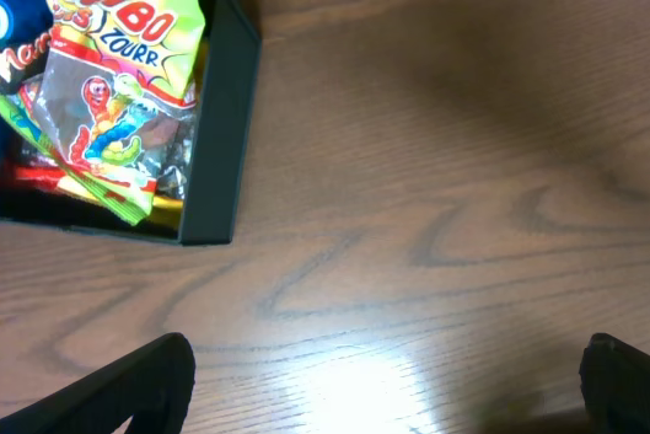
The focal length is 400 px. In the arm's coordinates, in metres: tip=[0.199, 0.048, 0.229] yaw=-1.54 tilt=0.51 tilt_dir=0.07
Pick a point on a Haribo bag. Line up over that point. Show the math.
Haribo bag: at (114, 102)
Going straight down, the gripper lands at: (394, 284)
Gap right in the picture ≈ -0.186 m
Gap up in the picture ≈ 0.127 m
Picture right, in the arm's axes = (cos(yaw), sin(yaw)) = (cos(-1.54), sin(-1.54)) = (0.031, -1.000)
Picture up, in the arm's axes = (-sin(yaw), cos(yaw)) = (1.000, 0.031)
Move = gap right × picture right + gap up × picture up = -0.186 × (0.031, -1.000) + 0.127 × (1.000, 0.031) = (0.121, 0.190) m
New position = tip + move = (0.199, 0.048) + (0.121, 0.190) = (0.320, 0.238) m
Distance to move = √(0.121² + 0.190²) = 0.225 m
Lined up to begin with (within 0.02 m)? 0.225 ≥ 0.02, so no
